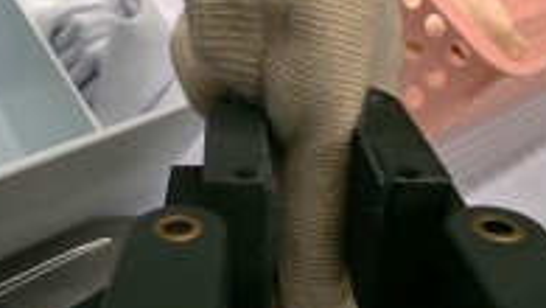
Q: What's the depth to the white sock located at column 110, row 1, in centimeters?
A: 18.6
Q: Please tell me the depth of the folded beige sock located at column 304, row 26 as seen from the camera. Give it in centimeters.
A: 8.4
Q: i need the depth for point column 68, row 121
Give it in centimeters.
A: 17.5
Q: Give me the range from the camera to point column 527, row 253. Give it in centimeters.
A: 6.9
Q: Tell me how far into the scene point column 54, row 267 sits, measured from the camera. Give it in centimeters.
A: 19.2
